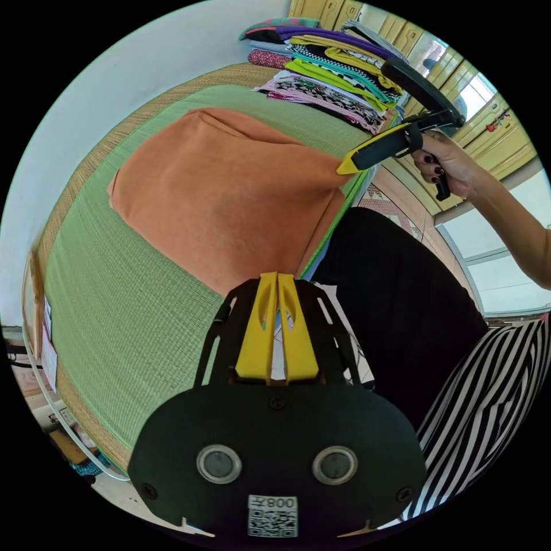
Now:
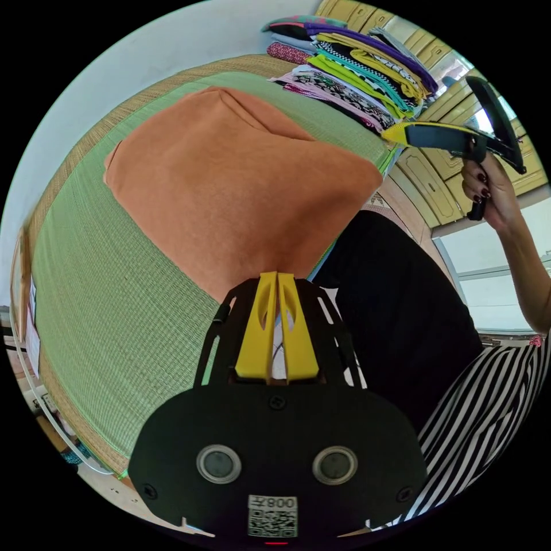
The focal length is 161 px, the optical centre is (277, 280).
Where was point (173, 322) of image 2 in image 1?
[186, 325]
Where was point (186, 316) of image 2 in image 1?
[197, 319]
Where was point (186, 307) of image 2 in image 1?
[197, 311]
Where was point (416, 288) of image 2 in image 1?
[409, 276]
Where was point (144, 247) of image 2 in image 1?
[155, 261]
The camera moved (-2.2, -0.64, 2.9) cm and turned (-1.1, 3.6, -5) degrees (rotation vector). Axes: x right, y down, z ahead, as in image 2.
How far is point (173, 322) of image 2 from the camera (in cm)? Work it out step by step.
Same point in image 1: (186, 325)
Lens distortion: too large to triangulate
Depth by eye ≈ 24.4 cm
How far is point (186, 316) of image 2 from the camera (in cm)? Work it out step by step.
Same point in image 1: (197, 319)
Lens distortion: too large to triangulate
Depth by eye ≈ 24.8 cm
